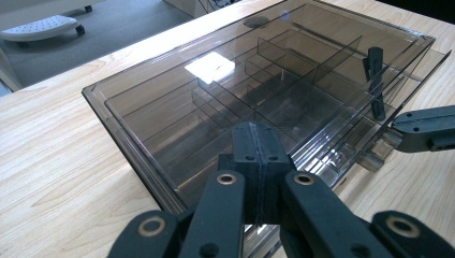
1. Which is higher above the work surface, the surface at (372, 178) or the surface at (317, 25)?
It's the surface at (317, 25).
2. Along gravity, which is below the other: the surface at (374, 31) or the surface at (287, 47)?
The surface at (287, 47) is lower.
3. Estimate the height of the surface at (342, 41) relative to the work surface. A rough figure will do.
Its height is 3 inches.
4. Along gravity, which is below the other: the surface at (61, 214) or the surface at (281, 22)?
The surface at (61, 214) is lower.
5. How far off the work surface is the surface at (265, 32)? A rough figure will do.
Its height is 3 inches.
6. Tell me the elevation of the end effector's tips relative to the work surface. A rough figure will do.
The drop is 4 inches.
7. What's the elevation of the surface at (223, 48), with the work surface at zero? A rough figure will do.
It's 3 inches up.
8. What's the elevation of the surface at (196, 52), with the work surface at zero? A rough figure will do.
It's 4 inches up.
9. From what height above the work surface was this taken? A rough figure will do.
The camera is at 8 inches.
